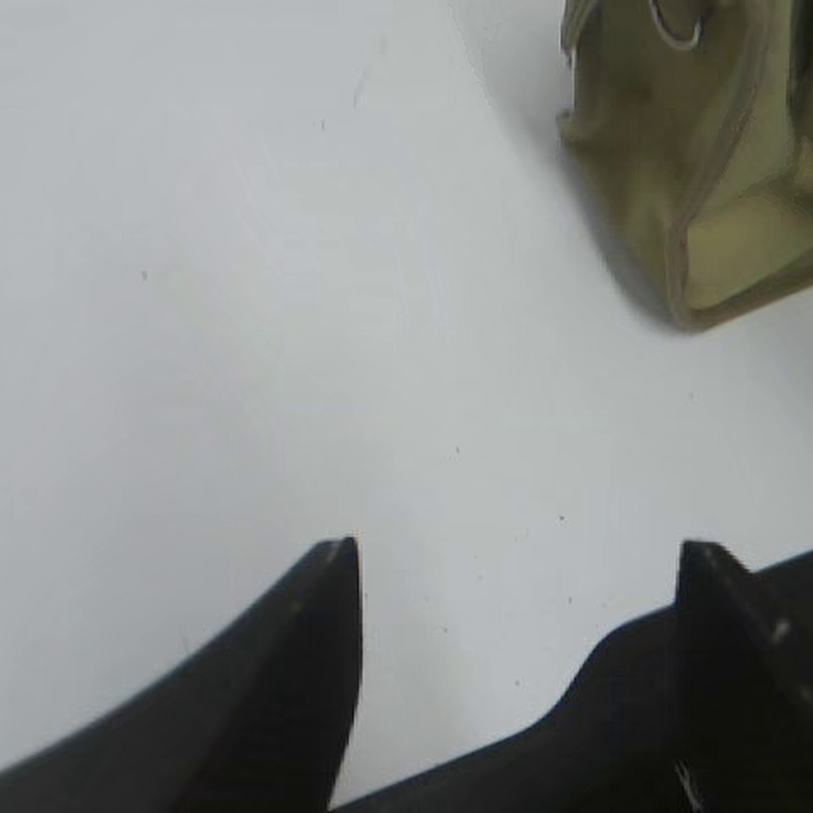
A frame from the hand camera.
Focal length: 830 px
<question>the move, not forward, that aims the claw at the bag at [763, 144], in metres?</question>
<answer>right: 0.102 metres; up: 0.039 metres</answer>
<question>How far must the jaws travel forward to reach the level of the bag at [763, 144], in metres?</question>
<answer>0.249 metres</answer>
